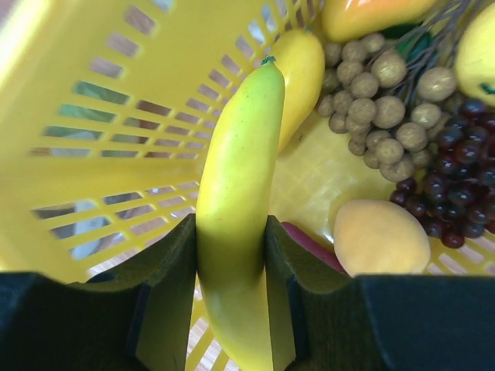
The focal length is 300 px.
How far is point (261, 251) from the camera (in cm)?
12.9
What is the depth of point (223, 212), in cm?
11.7
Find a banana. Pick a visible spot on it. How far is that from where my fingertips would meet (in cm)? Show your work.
Where the fingertips would meet: pixel (232, 223), depth ~ 14.9 cm
Banana: pixel (240, 166), depth ~ 11.4 cm
Ahead = object depth - fingertip depth = 11.4 - 14.9 = -3.5 cm
Right of the fingertips ~ 0.5 cm
Down from the fingertips ~ -2.6 cm
Distance = sqrt(ahead**2 + right**2 + down**2) = sqrt((-3.5)**2 + 0.5**2 + (-2.6)**2) = 4.4 cm
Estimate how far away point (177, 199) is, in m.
0.28
